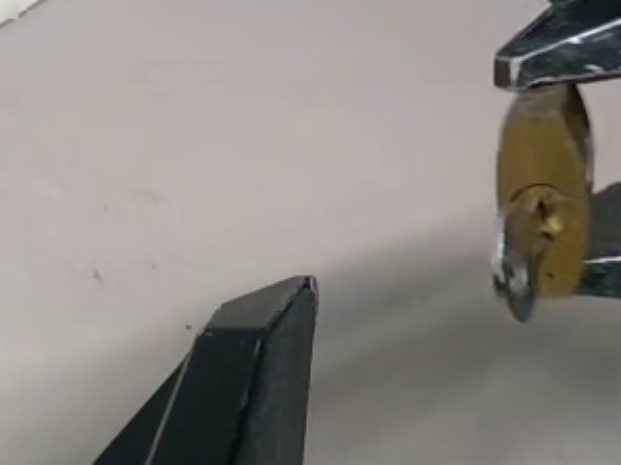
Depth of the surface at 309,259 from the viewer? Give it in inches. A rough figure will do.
I'd estimate 11 inches.
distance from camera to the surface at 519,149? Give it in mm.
Estimated at 97 millimeters.
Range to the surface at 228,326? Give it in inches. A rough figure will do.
About 3 inches from the camera.
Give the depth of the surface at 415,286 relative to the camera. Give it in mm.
Estimated at 285 millimeters.
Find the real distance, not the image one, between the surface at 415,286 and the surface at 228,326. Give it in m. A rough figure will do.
Around 0.21 meters, point to point.
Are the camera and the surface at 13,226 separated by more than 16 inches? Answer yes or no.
No
